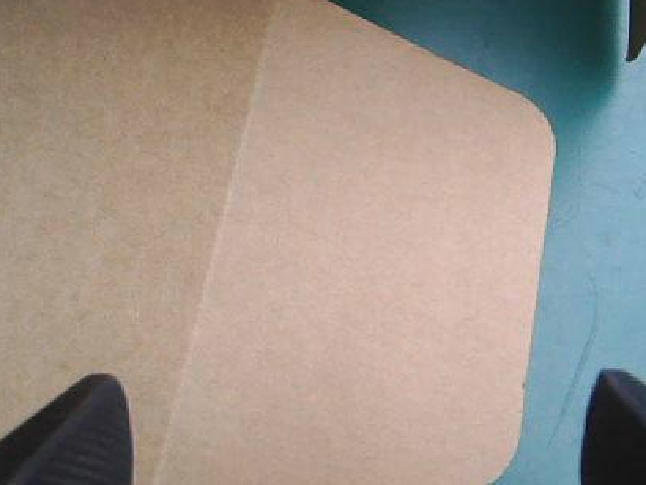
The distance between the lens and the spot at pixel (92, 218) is 24.7 centimeters.
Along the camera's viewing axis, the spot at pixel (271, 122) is 25.4 centimeters out.
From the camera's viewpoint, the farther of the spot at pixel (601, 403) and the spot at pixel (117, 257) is the spot at pixel (117, 257).
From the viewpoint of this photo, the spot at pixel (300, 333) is 23.4 centimeters away.
